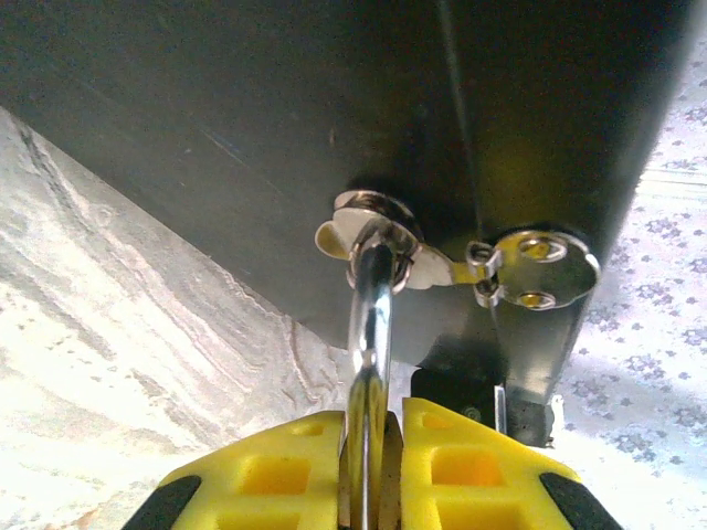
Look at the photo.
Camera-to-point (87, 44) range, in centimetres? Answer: 5.6 centimeters
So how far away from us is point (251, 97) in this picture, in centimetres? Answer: 5.8 centimeters
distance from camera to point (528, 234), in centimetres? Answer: 6.5 centimeters
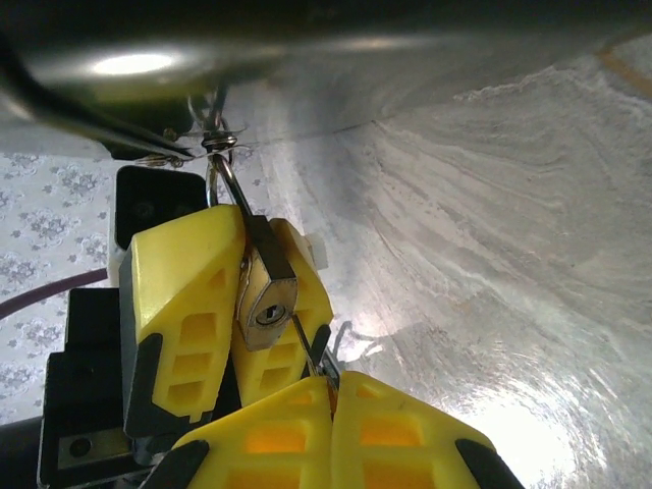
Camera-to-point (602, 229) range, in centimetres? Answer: 7.5 centimeters
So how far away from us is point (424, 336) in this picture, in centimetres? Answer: 17.3 centimeters
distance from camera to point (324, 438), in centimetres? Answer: 6.4 centimeters
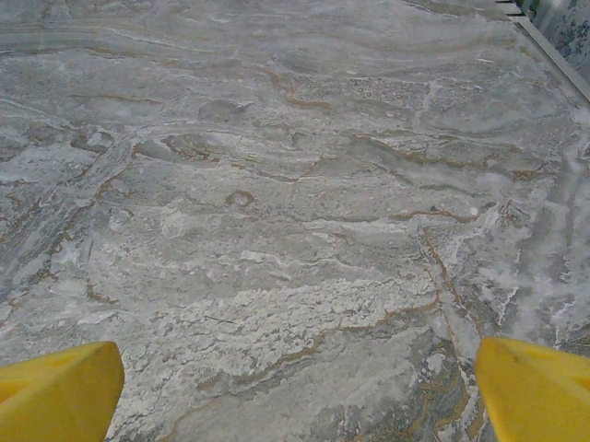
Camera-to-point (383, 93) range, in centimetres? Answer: 25.1 centimeters
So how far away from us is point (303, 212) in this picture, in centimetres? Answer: 18.8 centimeters
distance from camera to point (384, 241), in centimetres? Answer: 17.9 centimeters
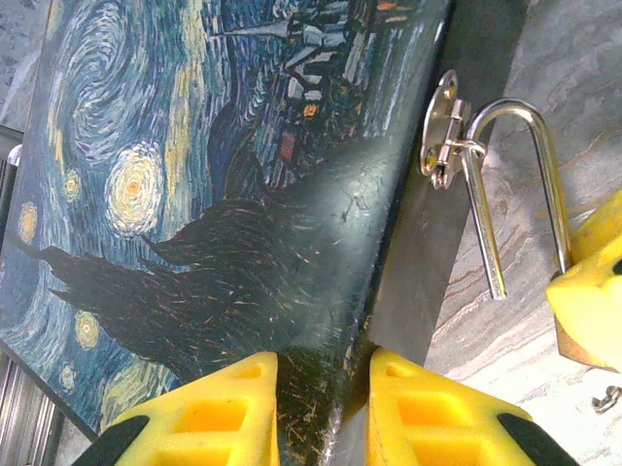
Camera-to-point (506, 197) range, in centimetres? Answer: 14.4 centimeters
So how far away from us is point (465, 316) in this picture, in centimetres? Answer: 14.9 centimeters
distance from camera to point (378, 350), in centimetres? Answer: 8.8 centimeters
